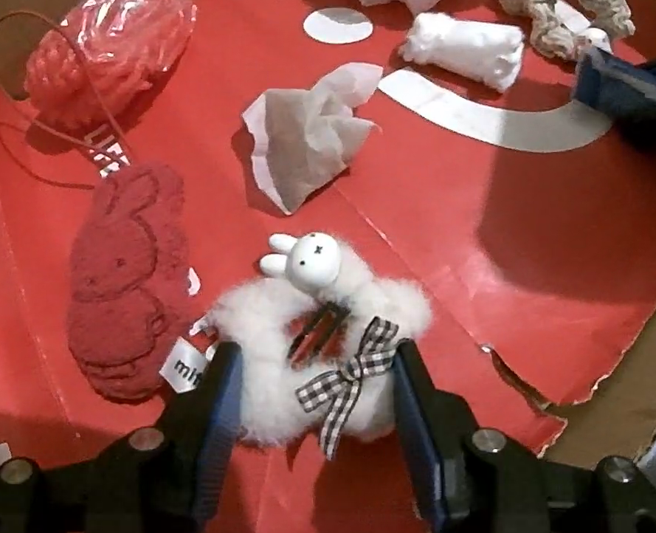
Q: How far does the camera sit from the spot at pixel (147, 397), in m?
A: 0.127
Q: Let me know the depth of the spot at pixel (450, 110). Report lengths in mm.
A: 163
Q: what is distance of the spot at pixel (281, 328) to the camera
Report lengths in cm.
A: 12.0
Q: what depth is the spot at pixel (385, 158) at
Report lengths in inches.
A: 6.1
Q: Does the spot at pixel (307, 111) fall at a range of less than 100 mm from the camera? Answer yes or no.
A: No.
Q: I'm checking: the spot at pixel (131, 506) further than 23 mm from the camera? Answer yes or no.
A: Yes.
